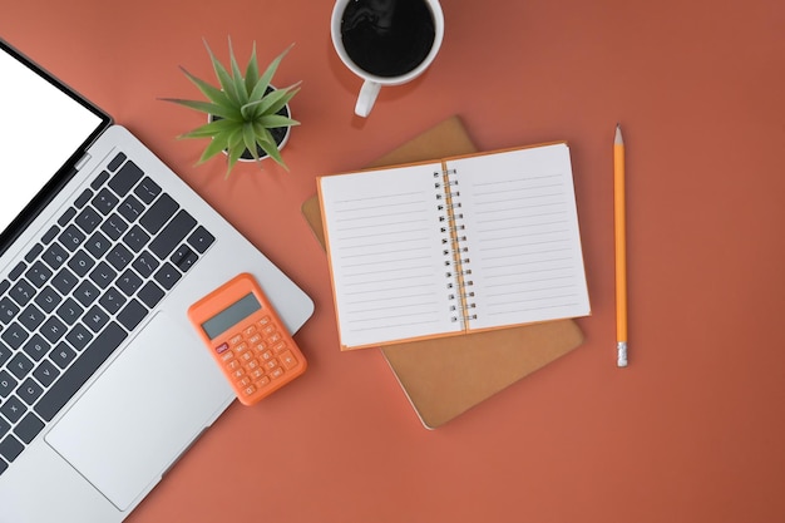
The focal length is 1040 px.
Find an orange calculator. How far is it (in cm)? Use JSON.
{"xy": [247, 339], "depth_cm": 79.8}
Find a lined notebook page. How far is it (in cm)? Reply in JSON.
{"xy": [386, 255], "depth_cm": 80.5}
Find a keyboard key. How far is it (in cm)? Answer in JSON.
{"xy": [80, 370], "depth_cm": 79.4}
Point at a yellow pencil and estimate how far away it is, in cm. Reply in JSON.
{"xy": [621, 247], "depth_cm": 81.2}
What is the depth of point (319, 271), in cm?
81.8
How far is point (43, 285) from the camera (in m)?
0.796
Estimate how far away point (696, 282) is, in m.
0.824
